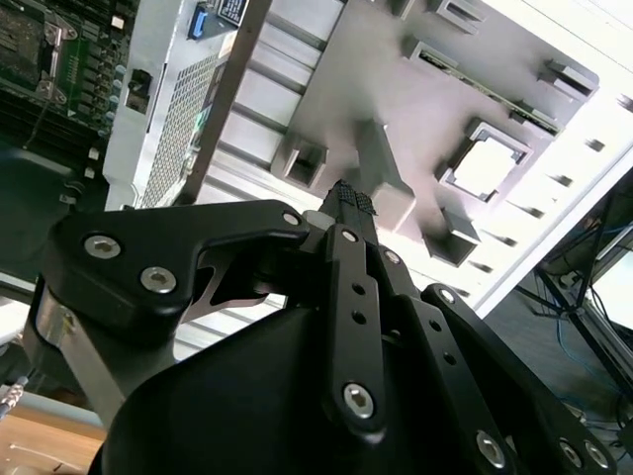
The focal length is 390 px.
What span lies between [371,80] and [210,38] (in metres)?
0.149

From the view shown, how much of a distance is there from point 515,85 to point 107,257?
35.3 cm

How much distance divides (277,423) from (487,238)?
1.322ft

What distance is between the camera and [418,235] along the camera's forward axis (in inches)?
16.11

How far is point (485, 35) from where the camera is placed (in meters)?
0.308

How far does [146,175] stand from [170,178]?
0.074m

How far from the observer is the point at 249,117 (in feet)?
1.170

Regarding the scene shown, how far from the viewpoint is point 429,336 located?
3.46 inches

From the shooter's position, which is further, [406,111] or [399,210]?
[406,111]

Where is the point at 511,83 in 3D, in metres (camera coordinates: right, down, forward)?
(0.165, -0.127, 0.326)

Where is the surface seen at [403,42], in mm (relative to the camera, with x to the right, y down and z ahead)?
(71, -156, 314)

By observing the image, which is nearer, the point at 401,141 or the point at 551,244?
the point at 401,141

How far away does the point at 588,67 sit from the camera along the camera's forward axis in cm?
32.3

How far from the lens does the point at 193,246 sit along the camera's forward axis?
0.086 m

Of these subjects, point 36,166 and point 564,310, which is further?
point 564,310

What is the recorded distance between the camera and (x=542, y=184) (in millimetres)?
381

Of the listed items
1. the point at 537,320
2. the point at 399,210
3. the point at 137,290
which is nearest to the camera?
the point at 137,290

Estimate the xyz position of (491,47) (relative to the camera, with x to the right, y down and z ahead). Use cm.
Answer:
(14.2, -15.2, 31.3)

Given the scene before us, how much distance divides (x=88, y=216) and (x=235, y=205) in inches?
1.47

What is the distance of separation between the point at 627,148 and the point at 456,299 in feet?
1.176

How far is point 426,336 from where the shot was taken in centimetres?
8.7

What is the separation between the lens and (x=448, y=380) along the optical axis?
7.6 centimetres

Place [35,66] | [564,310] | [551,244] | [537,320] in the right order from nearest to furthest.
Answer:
[35,66], [551,244], [564,310], [537,320]
